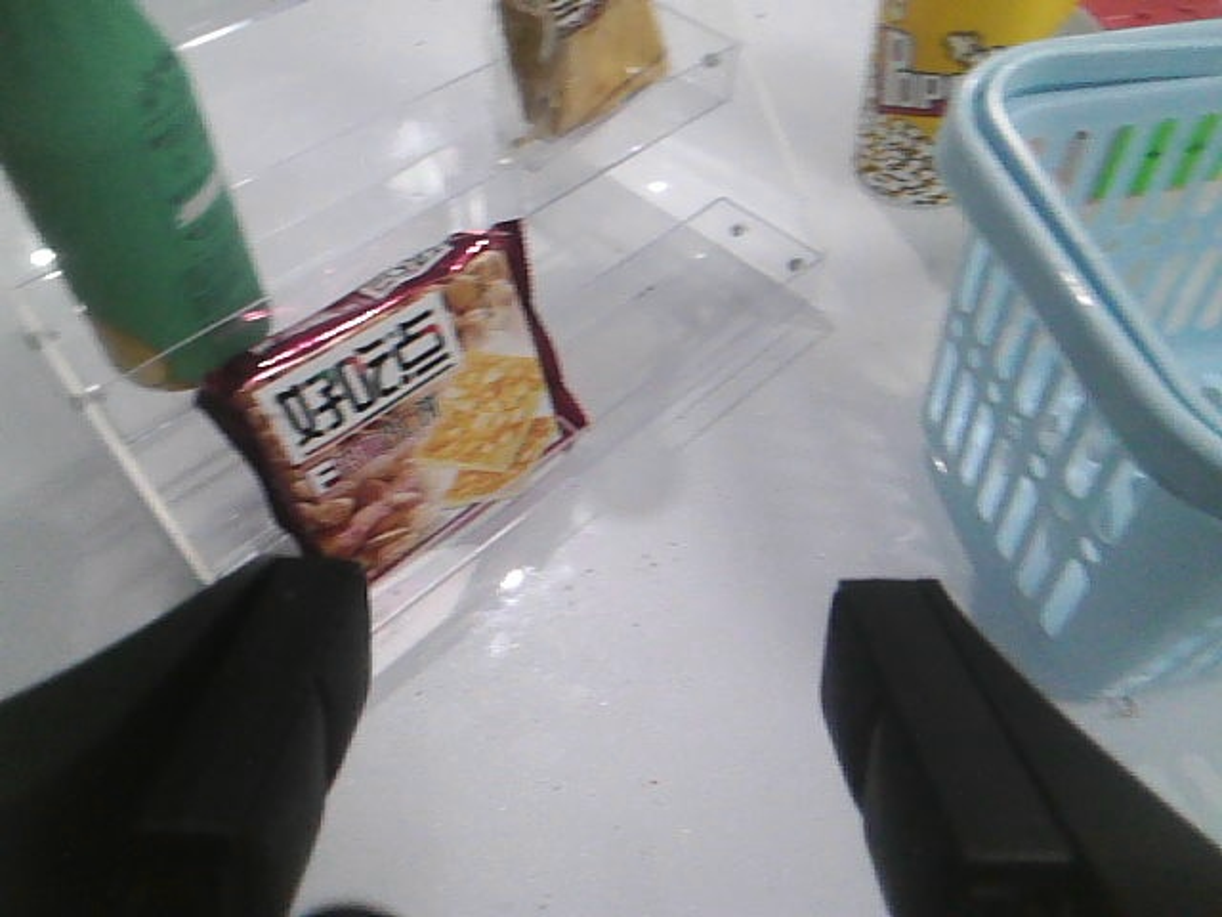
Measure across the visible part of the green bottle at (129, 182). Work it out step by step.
Actual size ≈ 6.3 cm
Edge pixels: (30, 217), (215, 153)
Apparent size = √((215 - 30)² + (217 - 153)²) = 196 px
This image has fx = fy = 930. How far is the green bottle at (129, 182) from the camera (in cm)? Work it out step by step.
Depth = focal length × actual size / apparent size = 930 × 6.3 / 196 = 29.9 cm
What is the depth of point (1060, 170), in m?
0.40
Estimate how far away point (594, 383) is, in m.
0.51
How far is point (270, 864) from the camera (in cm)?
7.8
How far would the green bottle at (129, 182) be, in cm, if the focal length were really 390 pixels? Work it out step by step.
Depth = focal length × actual size / apparent size = 390 × 6.3 / 196 = 12.5 cm
